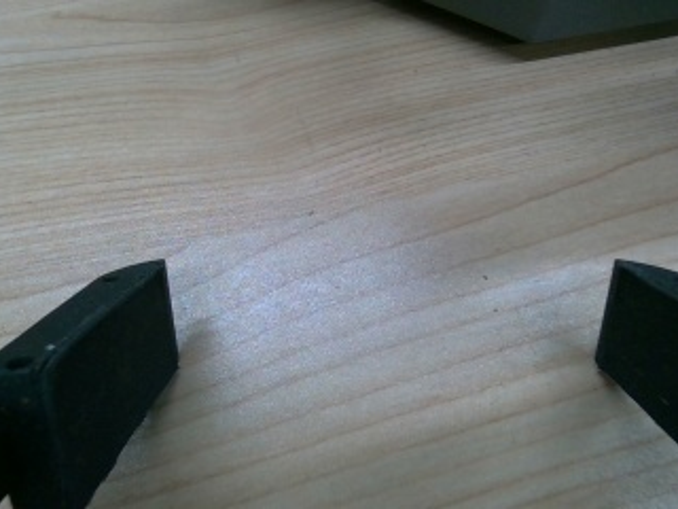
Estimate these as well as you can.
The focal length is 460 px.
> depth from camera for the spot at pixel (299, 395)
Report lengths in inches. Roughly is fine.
It's roughly 4 in from the lens.
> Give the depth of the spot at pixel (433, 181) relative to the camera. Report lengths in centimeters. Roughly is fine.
Depth: 12 cm.
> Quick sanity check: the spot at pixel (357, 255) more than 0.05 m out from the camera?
Yep
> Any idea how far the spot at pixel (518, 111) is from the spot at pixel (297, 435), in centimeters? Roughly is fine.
My estimate is 10 cm.
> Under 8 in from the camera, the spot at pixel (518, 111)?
Yep
